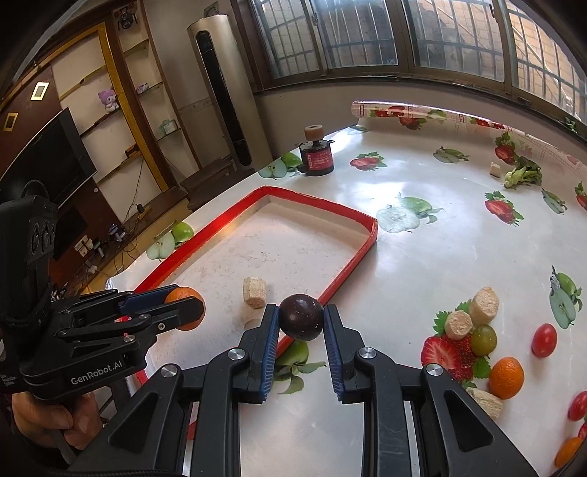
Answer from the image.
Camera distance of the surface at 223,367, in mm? 66 mm
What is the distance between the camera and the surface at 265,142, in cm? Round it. 191 cm
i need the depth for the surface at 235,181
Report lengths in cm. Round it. 120 cm
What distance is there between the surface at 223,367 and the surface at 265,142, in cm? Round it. 215 cm
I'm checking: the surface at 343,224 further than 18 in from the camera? no
